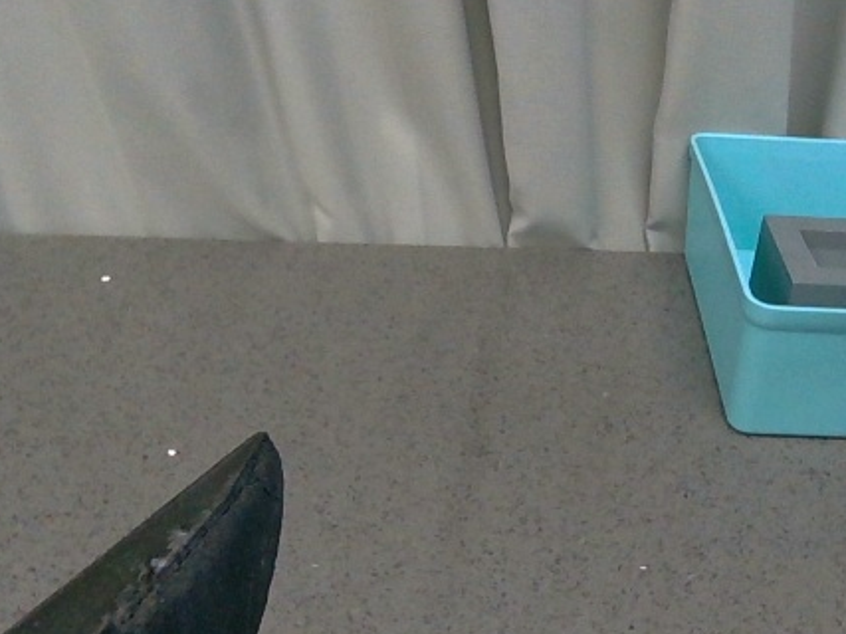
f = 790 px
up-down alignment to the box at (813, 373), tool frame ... down by 19.2 cm
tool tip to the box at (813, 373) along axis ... 29.3 cm
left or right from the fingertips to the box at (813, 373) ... right
